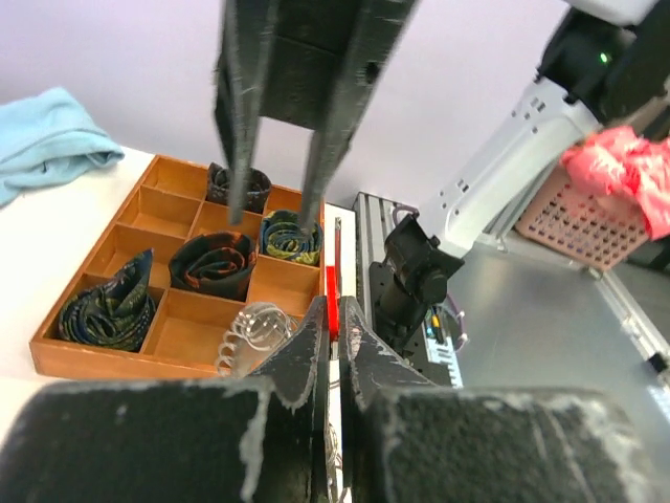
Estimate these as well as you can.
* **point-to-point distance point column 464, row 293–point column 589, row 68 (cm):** 37.7
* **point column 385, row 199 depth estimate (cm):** 80.7
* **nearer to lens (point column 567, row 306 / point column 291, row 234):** point column 291, row 234
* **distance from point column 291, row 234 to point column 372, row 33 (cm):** 40.6
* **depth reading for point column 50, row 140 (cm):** 53.0
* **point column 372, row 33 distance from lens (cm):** 17.1
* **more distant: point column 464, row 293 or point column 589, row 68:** point column 464, row 293
